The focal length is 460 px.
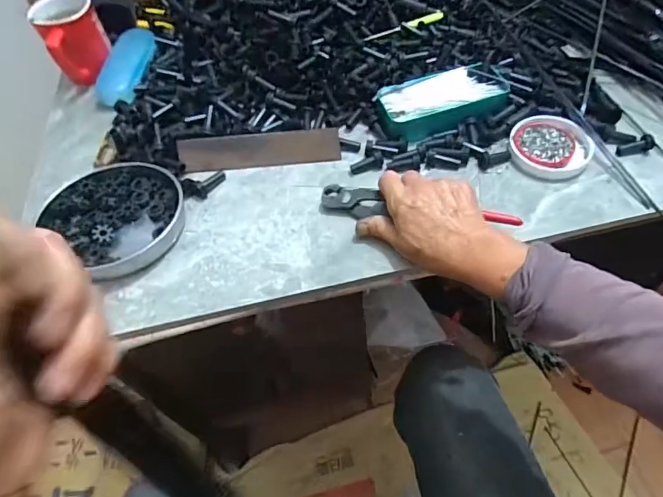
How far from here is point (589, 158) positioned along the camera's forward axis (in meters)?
0.489

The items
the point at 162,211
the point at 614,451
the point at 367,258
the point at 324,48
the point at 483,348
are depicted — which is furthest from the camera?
the point at 483,348

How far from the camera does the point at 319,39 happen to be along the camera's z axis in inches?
23.86

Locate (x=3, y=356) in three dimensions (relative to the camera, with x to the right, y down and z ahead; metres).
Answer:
(-0.118, 0.039, 0.177)

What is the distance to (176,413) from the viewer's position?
1051mm

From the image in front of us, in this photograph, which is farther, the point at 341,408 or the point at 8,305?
the point at 341,408

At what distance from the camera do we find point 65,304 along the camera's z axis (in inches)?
7.68

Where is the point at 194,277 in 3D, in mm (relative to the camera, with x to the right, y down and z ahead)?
(-131, 28, 457)

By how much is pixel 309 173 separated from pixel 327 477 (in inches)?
31.40

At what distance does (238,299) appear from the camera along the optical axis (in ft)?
1.431

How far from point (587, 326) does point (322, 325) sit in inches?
34.85

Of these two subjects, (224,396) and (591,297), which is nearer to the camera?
(591,297)

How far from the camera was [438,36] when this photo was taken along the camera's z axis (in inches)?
25.00

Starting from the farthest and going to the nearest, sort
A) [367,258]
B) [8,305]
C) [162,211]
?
[162,211] > [367,258] > [8,305]

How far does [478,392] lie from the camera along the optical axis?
527mm

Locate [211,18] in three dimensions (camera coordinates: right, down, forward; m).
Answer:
(-0.169, -0.326, 0.666)

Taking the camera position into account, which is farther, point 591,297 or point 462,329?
point 462,329

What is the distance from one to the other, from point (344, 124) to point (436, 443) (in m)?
0.396

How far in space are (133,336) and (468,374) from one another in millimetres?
373

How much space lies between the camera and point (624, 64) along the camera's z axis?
0.568 m

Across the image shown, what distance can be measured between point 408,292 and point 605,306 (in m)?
0.909

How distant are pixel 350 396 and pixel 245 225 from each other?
79.2 centimetres

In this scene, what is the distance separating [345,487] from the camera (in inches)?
40.10
